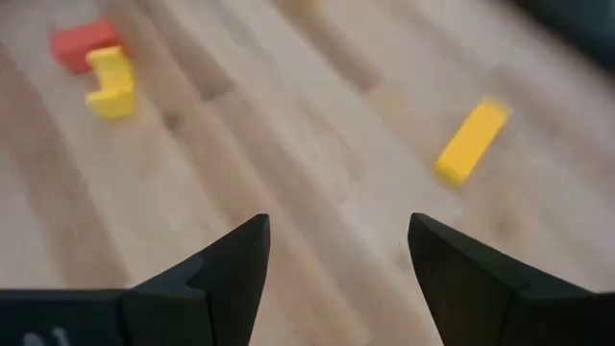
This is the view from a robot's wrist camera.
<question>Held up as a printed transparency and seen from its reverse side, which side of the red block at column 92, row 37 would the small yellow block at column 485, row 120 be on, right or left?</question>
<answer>Left.</answer>
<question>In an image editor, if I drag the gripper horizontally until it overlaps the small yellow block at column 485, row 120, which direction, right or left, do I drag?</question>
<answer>Right.</answer>
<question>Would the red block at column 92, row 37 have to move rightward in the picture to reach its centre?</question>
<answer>Yes.</answer>
